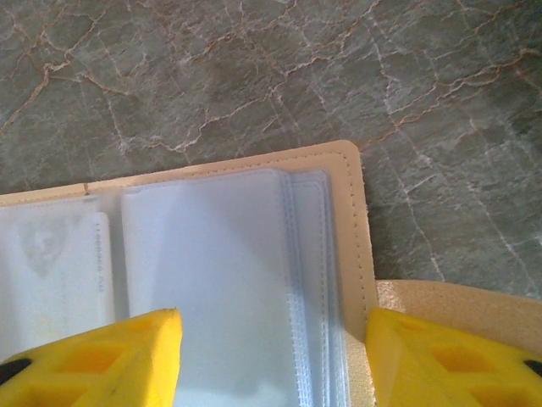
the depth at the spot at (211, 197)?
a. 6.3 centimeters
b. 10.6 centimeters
b.
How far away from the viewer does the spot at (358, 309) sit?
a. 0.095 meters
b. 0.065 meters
a.
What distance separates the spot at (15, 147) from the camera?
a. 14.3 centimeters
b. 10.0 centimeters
a.
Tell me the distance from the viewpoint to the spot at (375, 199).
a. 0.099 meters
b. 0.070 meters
a.
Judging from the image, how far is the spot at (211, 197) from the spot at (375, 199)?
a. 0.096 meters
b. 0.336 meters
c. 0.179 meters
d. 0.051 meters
d.
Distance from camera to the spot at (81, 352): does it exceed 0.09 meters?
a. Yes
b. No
b.
